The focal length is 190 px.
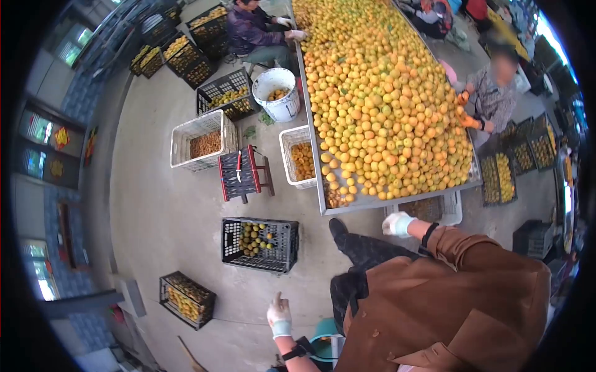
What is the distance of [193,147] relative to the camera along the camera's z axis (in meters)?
1.459

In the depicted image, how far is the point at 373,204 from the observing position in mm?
900

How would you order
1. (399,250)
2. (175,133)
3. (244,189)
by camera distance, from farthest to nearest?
(175,133) → (244,189) → (399,250)

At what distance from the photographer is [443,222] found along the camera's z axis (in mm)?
1065

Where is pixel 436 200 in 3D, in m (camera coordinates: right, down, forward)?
(0.986, 0.175, 1.139)

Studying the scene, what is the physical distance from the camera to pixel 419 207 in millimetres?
1160

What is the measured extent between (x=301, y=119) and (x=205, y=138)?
2.742 ft

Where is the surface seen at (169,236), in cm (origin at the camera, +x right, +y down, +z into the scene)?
(-117.4, 53.0, 133.7)

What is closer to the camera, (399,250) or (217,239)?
(399,250)

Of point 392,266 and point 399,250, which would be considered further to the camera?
point 399,250

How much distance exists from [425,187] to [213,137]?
154.3cm

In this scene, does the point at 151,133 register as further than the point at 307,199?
Yes

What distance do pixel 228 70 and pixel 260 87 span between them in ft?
1.265

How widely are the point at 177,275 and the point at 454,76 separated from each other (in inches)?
126.24

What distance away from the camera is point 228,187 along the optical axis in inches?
44.33

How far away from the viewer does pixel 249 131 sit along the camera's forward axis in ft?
4.796

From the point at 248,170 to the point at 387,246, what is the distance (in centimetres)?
88.1

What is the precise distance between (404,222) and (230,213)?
3.899 ft

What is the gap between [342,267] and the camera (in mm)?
1188

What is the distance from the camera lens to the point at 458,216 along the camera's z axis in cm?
90.4

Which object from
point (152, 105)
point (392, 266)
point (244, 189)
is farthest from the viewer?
point (152, 105)

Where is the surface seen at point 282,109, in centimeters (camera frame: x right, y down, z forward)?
(-13.4, -45.5, 122.0)

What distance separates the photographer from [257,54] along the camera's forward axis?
1191 mm
